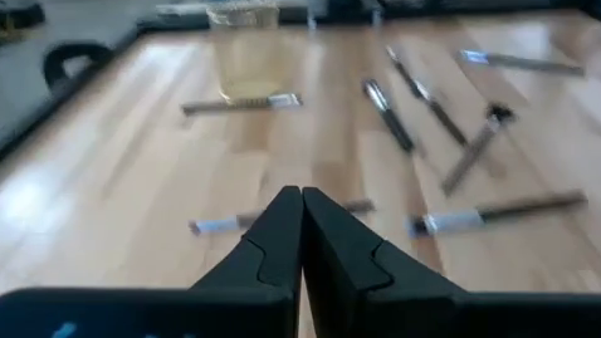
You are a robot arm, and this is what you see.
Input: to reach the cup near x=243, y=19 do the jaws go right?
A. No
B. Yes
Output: A
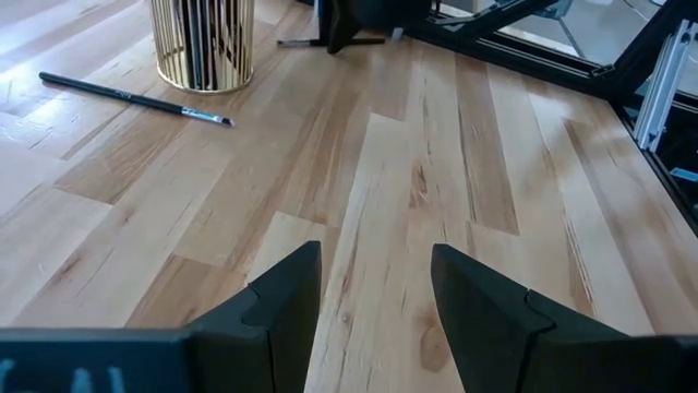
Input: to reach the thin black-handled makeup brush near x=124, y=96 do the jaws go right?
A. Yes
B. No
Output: B
